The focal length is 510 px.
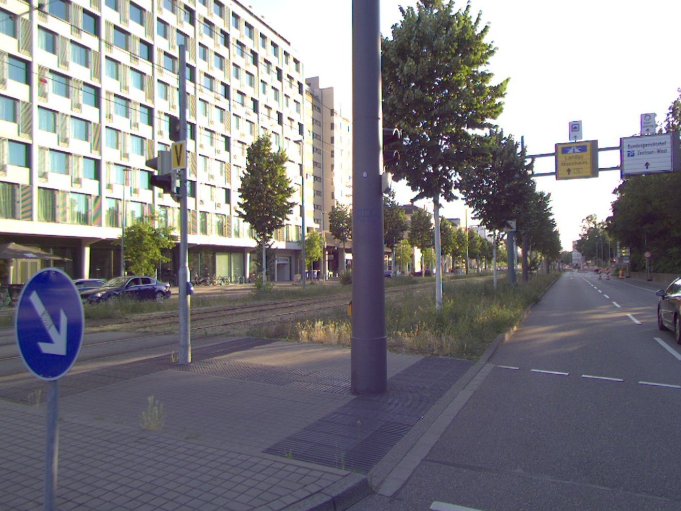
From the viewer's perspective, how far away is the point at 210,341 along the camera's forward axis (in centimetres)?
913

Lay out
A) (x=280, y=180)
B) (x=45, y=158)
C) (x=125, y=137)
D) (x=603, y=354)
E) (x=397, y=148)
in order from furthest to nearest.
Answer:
(x=125, y=137)
(x=45, y=158)
(x=280, y=180)
(x=397, y=148)
(x=603, y=354)

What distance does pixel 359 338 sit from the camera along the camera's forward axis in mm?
5935

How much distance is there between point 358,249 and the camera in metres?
6.02

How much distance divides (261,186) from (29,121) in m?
22.0

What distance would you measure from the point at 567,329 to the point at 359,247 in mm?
8159

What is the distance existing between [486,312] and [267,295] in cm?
1256

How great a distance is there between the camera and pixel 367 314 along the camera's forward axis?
599 centimetres

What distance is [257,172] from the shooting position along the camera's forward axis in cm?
2442

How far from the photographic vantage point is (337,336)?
396 inches

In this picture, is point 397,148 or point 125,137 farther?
point 125,137

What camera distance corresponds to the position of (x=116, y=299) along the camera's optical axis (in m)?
17.1

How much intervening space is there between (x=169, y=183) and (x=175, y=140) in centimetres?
63

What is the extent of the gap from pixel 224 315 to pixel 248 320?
6.00 feet

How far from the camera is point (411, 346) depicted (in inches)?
363

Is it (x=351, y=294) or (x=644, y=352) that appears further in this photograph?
(x=644, y=352)

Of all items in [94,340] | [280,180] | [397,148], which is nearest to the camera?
[94,340]

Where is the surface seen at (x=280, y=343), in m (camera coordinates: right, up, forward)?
(-1.07, -1.52, 9.14)

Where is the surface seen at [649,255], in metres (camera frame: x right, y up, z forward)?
(33.19, -0.03, 54.24)

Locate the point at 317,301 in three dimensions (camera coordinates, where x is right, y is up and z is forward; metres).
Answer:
(-0.86, -1.69, 19.78)

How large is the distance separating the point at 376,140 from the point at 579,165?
21170mm

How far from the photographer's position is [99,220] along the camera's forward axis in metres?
41.2

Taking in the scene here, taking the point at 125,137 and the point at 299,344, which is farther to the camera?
the point at 125,137
